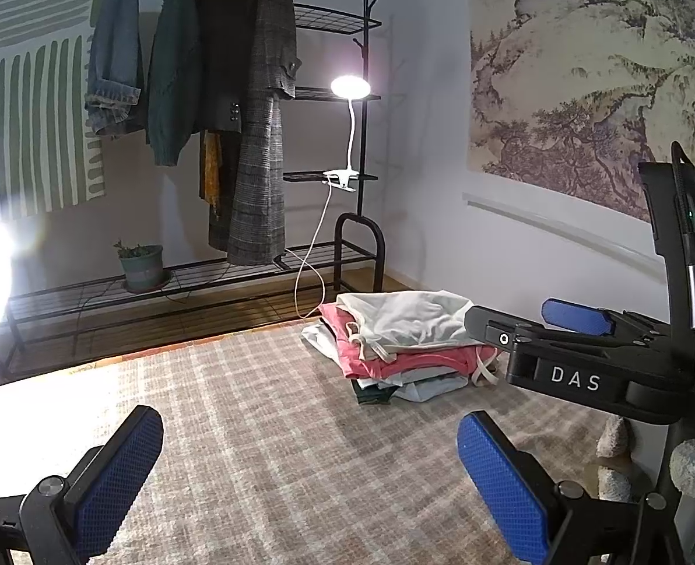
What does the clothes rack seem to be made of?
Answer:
Black metal
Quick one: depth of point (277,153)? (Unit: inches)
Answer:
38.1 inches.
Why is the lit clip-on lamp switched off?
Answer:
It isn't switched off; the clip-on lamp is glowing brightly.
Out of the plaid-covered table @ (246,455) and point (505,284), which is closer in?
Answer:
The plaid-covered table @ (246,455).
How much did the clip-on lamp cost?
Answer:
I can't tell the lamp's price from a photo.
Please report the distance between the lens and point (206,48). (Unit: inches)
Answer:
28.0 inches.
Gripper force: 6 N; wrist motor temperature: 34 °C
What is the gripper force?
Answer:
6 N
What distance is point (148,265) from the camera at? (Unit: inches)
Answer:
37.9 inches.
